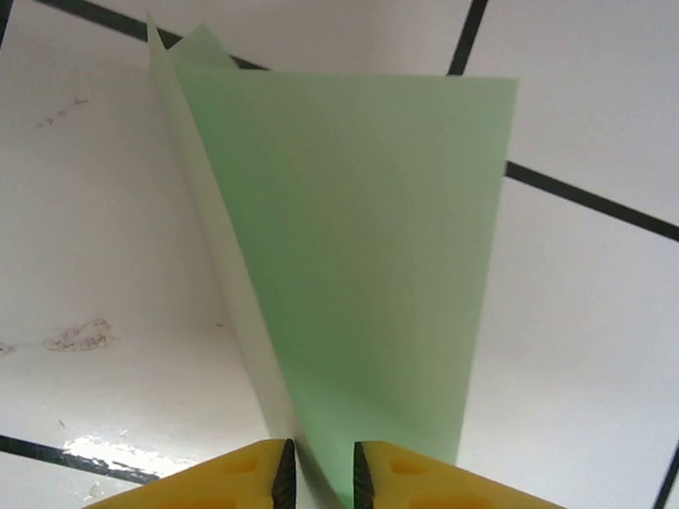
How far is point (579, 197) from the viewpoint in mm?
134

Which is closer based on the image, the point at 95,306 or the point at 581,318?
the point at 95,306

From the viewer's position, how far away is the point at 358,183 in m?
0.121

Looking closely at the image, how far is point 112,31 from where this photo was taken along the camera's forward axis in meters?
0.111

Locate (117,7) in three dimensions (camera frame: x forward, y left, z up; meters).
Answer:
(0.111, 0.049, 0.054)

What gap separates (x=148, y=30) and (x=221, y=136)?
28 mm

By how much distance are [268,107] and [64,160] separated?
0.047 metres

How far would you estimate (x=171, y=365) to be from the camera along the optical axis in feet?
0.390

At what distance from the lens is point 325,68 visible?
120mm

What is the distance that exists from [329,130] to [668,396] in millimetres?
120

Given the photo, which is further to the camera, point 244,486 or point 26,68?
point 26,68

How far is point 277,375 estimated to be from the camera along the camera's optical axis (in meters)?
0.122

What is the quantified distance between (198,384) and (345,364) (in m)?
0.036

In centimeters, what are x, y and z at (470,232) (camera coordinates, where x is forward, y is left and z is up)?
(12.8, -3.2, 0.5)

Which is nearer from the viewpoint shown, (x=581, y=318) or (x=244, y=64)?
(x=244, y=64)

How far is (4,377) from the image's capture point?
11.2 centimetres

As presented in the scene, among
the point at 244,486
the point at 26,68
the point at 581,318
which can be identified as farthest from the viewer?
the point at 581,318

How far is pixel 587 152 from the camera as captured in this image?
0.439 ft

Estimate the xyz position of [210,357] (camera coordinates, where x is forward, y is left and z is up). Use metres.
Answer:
(0.121, 0.031, -0.025)

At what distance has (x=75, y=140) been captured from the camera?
112 mm

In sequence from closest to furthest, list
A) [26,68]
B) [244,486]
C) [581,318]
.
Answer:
[244,486]
[26,68]
[581,318]

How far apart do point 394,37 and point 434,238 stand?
48 mm

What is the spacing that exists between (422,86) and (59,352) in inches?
4.17
